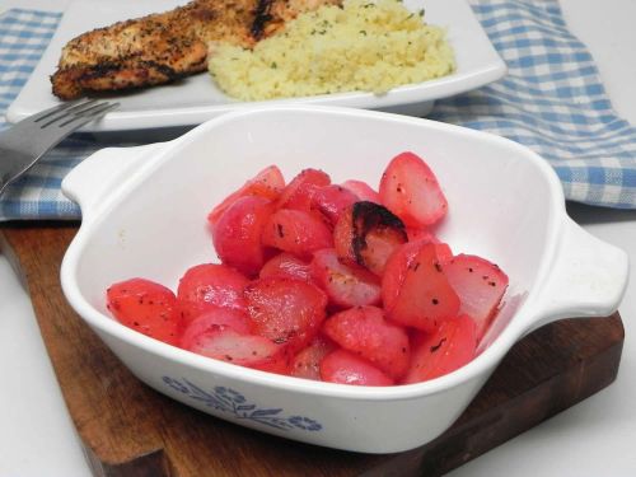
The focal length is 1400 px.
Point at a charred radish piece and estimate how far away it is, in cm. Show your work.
Pixel: (421, 293)
Edges: (421, 246), (422, 330)
Size in pixels = sqrt((422 - 421)^2 + (330 - 246)^2) = 84 px
Physical size: about 2.6 cm
Depth = focal length * physical size / size in pixels = 1400 * 2.6 / 84 = 43.3 cm
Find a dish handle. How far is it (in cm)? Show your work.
Pixel: (583, 277)
Edges: (529, 331), (608, 243)
Size in pixels = sqrt((608 - 529)^2 + (331 - 243)^2) = 118 px
Physical size: about 3.6 cm
Depth = focal length * physical size / size in pixels = 1400 * 3.6 / 118 = 42.7 cm
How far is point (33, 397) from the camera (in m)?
0.51
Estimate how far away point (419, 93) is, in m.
0.60
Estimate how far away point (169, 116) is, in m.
0.59
